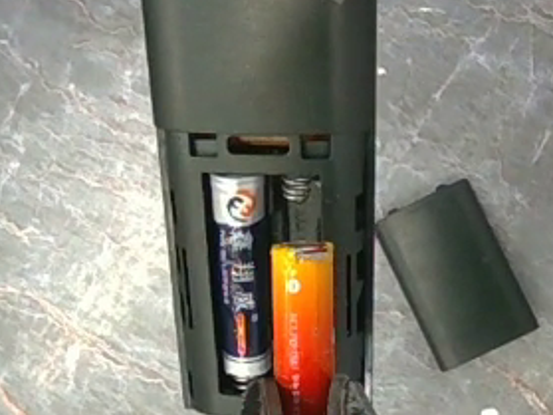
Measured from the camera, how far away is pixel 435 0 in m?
0.324

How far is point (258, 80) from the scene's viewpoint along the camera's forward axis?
0.146m

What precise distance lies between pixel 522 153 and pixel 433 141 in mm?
33

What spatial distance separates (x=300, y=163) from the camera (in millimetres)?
151

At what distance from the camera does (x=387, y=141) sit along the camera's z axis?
32.7 centimetres

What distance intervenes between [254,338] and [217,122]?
0.140 ft

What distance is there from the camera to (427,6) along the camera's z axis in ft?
1.066

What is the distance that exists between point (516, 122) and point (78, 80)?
0.565 ft

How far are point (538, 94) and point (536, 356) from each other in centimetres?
9.7

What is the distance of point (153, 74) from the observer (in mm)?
152

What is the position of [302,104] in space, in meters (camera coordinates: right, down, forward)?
(0.005, -0.017, 0.146)

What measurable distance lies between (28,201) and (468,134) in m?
0.178

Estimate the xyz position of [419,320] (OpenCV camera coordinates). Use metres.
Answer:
(0.054, 0.043, 0.317)

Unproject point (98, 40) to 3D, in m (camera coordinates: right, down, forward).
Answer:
(-0.070, -0.065, 0.351)

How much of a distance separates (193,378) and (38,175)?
20.5 centimetres

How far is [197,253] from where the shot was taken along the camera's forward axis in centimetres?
16.1

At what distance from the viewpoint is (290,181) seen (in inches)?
6.07

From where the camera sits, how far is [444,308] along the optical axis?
0.312 m
